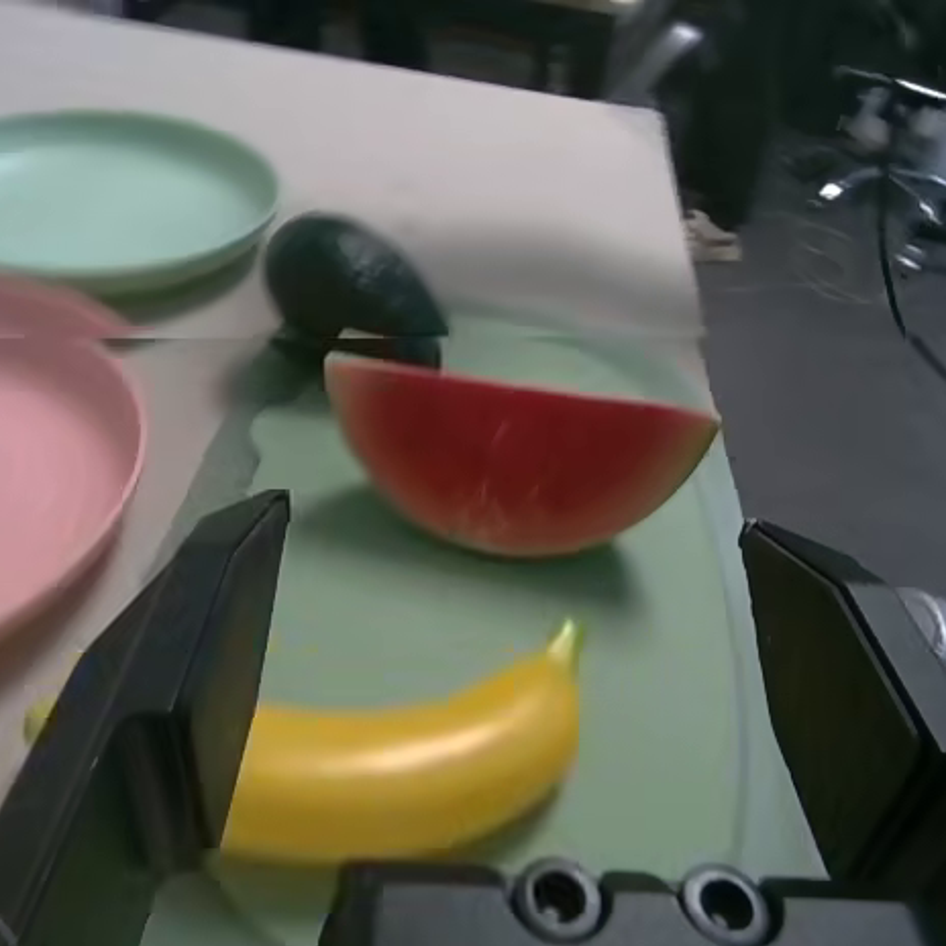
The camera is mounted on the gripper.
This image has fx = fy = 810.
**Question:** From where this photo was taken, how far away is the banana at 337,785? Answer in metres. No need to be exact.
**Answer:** 0.18 metres.

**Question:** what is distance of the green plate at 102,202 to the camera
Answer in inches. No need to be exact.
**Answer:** 17 inches.

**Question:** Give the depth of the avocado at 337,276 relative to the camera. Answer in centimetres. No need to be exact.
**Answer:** 33 centimetres.

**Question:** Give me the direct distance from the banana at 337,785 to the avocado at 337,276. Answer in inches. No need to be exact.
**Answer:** 9 inches.

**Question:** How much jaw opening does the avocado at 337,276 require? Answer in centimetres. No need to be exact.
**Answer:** 6 centimetres.

